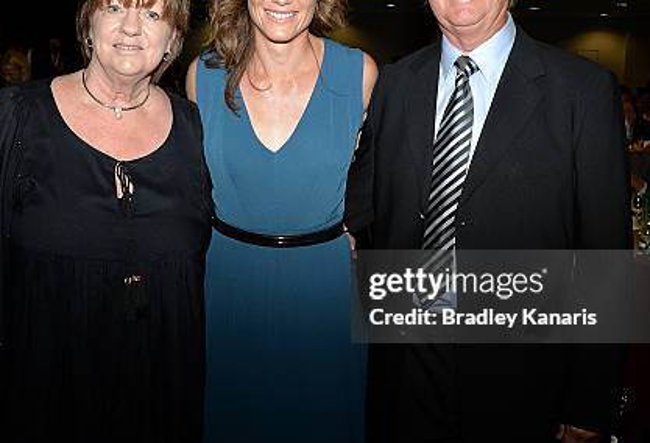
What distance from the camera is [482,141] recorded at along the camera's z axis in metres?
1.85

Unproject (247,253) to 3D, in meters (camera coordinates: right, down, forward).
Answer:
(-0.20, 0.08, 2.13)

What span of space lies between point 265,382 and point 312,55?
0.88 metres

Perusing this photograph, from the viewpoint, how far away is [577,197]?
184 cm

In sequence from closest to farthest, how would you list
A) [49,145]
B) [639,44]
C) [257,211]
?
1. [49,145]
2. [257,211]
3. [639,44]

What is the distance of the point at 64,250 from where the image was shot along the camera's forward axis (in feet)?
5.91

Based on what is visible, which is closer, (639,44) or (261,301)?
(261,301)

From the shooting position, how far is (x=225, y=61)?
2264mm

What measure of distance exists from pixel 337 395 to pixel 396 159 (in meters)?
0.65

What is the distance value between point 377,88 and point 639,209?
10.8 ft

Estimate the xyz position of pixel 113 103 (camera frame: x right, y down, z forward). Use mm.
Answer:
(-491, -272, 1906)

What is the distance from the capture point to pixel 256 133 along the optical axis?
216 cm

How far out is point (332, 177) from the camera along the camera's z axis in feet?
7.07

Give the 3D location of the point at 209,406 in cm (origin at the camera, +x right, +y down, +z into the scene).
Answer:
(-31, 49, 222)

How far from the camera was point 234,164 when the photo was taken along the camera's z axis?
213 centimetres

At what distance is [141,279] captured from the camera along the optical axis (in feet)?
6.02

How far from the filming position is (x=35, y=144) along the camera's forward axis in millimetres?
1787

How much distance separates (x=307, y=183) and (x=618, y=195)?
74cm

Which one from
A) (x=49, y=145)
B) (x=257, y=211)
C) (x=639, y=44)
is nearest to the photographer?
(x=49, y=145)

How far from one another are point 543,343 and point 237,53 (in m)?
1.09

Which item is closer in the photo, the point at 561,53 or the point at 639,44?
the point at 561,53

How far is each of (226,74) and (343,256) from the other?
1.91 feet
